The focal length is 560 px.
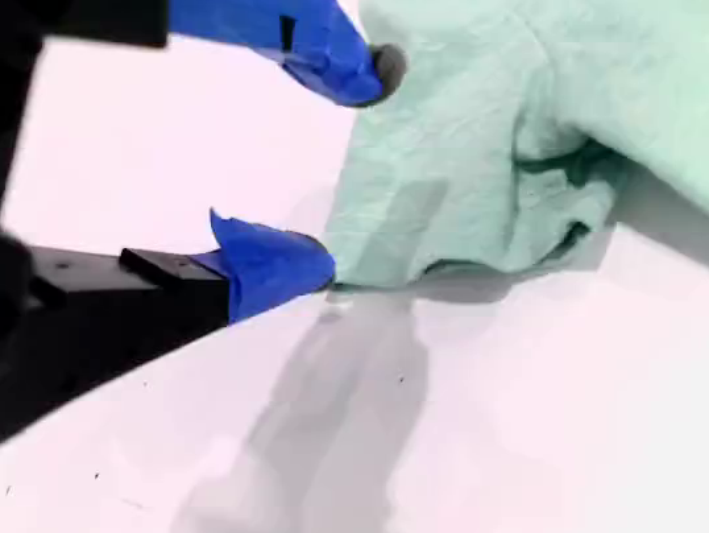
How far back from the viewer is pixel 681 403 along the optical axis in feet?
0.33

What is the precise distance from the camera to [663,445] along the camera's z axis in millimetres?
98

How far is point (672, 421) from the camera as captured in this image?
0.10 meters

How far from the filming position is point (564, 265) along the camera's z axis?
5.09 inches
